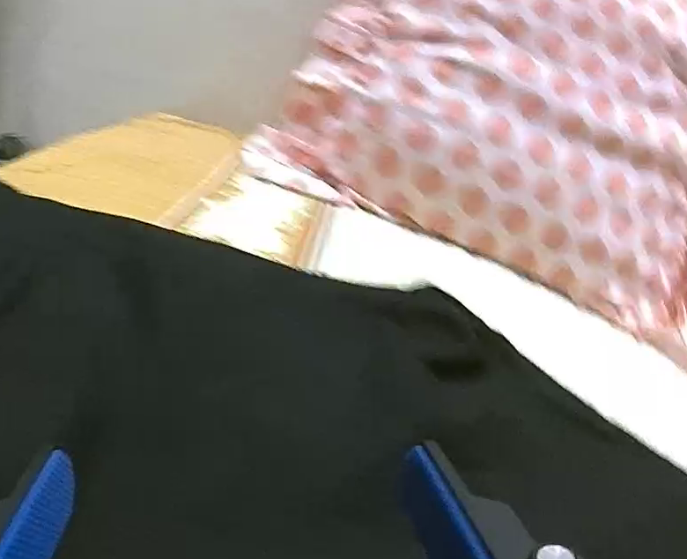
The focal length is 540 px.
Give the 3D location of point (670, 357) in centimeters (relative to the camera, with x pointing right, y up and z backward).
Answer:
(35.4, -7.4, -49.8)

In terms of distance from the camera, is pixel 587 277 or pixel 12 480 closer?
pixel 12 480

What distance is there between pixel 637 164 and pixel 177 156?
461 millimetres

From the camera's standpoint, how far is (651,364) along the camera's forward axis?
1.550ft

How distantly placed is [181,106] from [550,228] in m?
0.464

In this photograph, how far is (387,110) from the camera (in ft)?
1.625

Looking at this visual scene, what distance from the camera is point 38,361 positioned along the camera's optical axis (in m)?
0.176

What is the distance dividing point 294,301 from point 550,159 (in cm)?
33.1

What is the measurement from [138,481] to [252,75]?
0.565m

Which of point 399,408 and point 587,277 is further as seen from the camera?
point 587,277

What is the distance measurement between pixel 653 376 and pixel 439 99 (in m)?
0.327

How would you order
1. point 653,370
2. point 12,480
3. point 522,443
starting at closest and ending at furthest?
point 12,480 → point 522,443 → point 653,370

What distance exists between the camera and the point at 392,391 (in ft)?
0.869

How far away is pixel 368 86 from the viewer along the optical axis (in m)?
0.502

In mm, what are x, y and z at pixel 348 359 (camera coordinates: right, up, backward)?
(3, -40, -271)

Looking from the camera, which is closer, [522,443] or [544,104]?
[522,443]

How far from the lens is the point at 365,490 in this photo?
204 millimetres

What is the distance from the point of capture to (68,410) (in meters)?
0.166

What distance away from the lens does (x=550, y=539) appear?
0.215 meters

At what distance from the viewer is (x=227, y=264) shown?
30.3cm

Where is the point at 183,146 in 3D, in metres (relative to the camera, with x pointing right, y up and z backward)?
(-0.154, 0.133, -0.508)

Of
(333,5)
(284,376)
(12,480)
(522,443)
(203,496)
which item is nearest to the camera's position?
(12,480)

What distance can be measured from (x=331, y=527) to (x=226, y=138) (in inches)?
18.96
